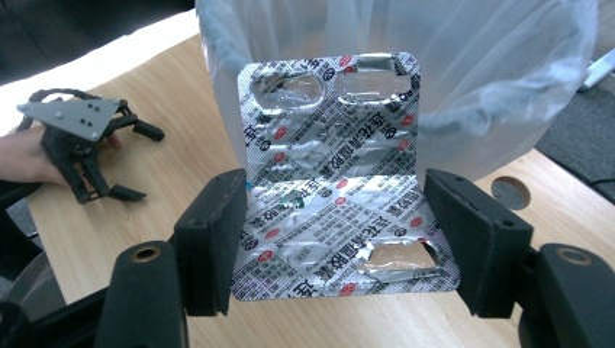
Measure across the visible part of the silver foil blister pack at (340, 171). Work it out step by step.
Physical size ≈ 7.0 cm
Edges: (335, 57), (346, 294)
Apparent size = √((346 - 335)² + (294 - 57)²) = 237 px
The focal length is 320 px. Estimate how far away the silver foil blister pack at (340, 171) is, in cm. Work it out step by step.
Depth = focal length × physical size / apparent size = 320 × 7.0 / 237 = 9.5 cm
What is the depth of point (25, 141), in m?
0.381
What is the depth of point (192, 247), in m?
0.067
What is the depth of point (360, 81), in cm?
10.0
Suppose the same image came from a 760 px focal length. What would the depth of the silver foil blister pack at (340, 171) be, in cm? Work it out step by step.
Depth = focal length × physical size / apparent size = 760 × 7.0 / 237 = 22.4 cm
